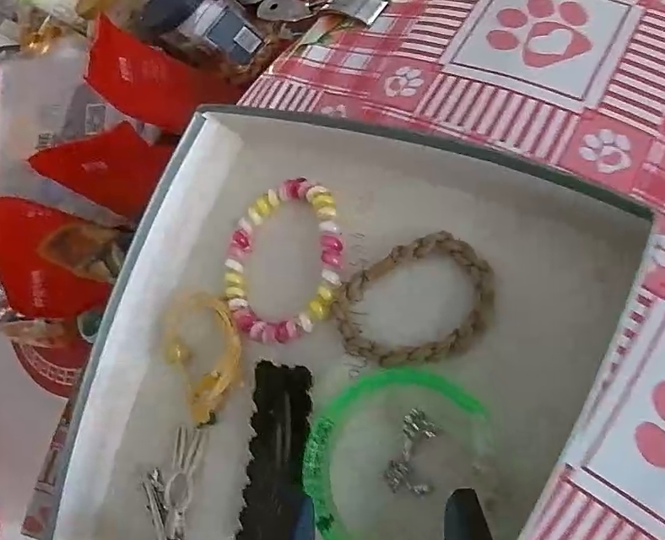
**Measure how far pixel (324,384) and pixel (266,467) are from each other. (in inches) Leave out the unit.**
1.7

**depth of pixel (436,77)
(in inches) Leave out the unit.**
8.8

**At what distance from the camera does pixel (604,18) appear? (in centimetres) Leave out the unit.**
18.8

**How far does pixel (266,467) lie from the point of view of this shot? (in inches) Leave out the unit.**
7.8

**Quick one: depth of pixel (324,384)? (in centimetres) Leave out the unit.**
20.2

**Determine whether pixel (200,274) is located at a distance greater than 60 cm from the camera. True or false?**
false

